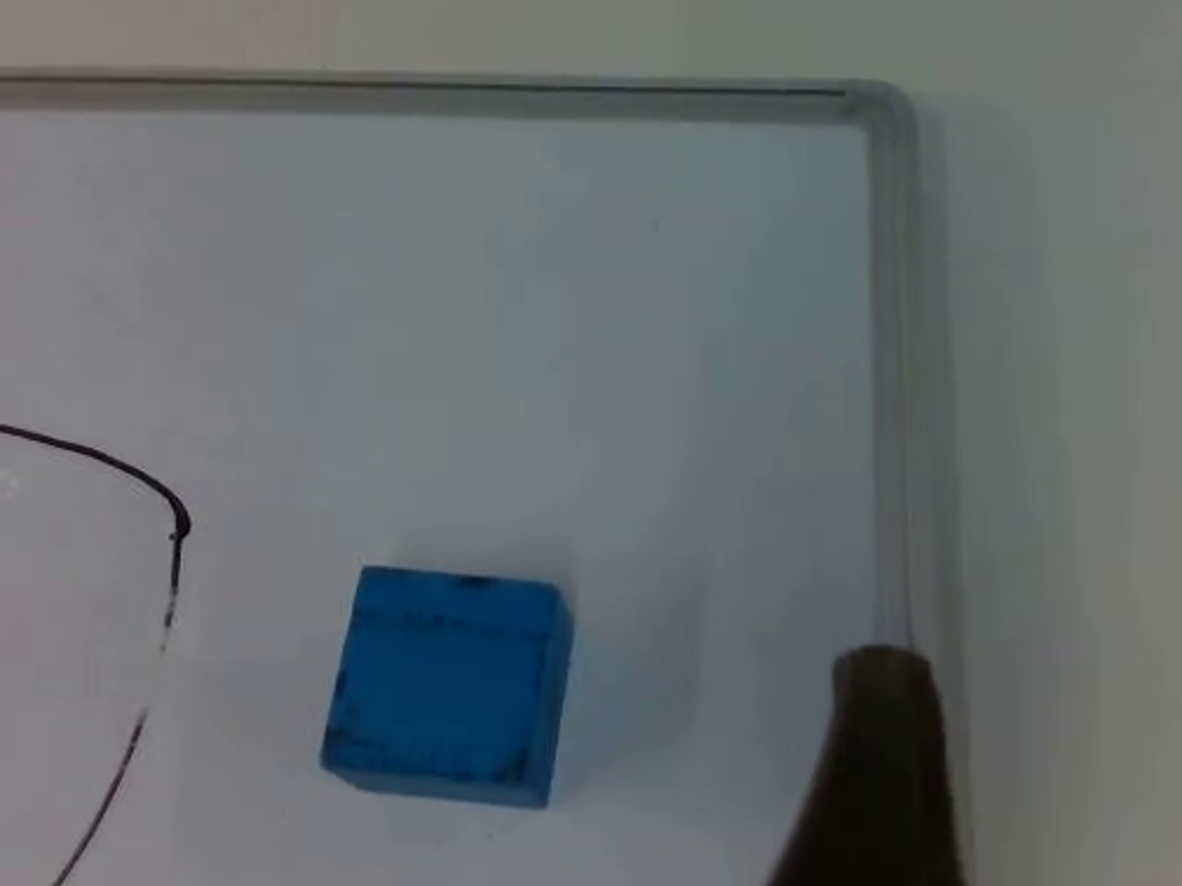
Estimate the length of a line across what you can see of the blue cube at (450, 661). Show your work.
True span ≈ 5.3 cm
Edge pixels: (435, 795), (460, 576)
Apparent span = √((460 - 435)² + (795 - 576)²) = 220 px
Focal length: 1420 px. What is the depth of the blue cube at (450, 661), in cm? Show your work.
Depth = focal length · true span / apparent span = 1420 · 5.3 / 220 = 34.2 cm
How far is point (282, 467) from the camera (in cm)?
42.7
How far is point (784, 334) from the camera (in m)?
0.447
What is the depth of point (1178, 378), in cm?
44.3
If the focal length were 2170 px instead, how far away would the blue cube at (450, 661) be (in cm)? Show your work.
Depth = focal length · true span / apparent span = 2170 · 5.3 / 220 = 52.3 cm
